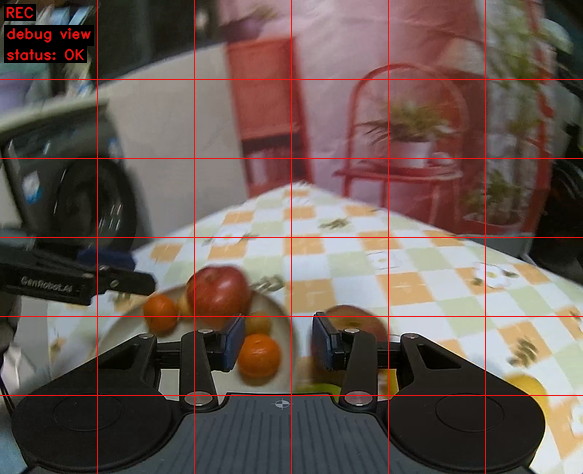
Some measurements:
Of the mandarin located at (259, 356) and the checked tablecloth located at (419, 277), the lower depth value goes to the mandarin.
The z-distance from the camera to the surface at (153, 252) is 42.3 centimetres.
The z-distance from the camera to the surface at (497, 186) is 75.3 centimetres.
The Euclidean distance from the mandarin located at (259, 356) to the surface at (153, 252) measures 30.8 centimetres.
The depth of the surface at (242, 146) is 77.7 centimetres.
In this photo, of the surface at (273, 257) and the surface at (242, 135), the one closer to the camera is the surface at (273, 257).
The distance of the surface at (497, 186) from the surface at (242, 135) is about 93.7 centimetres.
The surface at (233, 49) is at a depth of 61.6 centimetres.
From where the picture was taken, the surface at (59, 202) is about 71.4 centimetres away.
